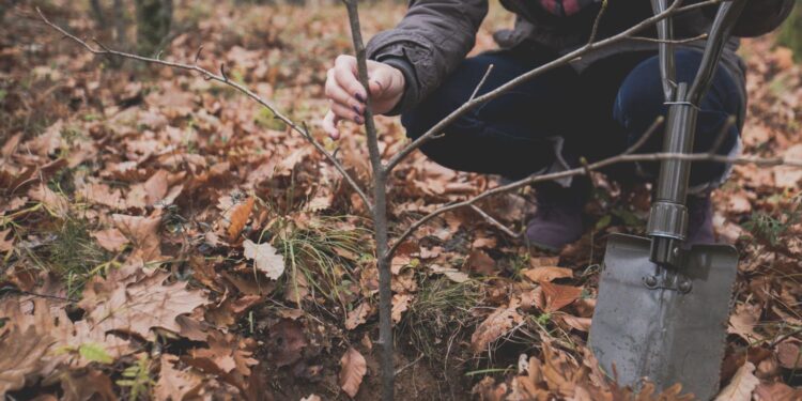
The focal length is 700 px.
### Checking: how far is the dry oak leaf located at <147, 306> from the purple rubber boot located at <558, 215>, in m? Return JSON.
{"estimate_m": 0.672}

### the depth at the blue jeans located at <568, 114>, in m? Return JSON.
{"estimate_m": 1.146}

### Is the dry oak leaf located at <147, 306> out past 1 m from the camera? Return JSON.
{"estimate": false}

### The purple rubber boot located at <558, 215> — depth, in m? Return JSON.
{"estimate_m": 1.167}

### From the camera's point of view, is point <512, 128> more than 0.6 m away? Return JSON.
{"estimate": true}

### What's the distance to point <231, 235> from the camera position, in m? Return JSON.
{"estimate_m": 0.952}

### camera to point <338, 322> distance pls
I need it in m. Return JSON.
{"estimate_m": 0.924}

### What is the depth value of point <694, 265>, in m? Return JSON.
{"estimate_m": 0.802}

